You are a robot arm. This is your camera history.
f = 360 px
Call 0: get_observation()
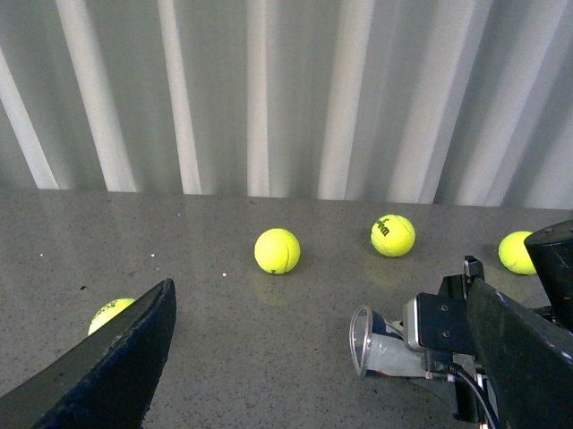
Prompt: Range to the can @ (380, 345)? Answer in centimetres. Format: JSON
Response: {"value_cm": 31.4}

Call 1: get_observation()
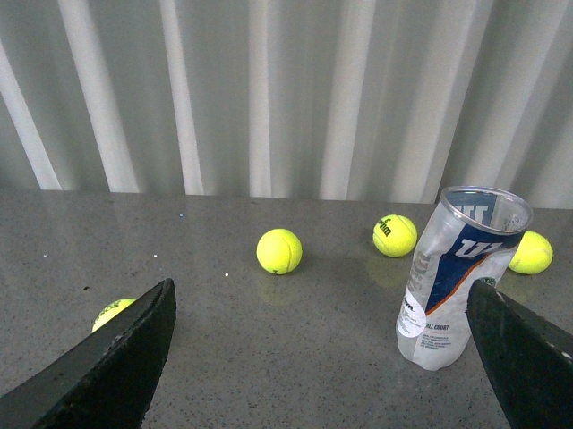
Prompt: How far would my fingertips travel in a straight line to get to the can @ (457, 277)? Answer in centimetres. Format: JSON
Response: {"value_cm": 28.5}

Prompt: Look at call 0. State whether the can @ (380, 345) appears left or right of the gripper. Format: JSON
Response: {"value": "right"}

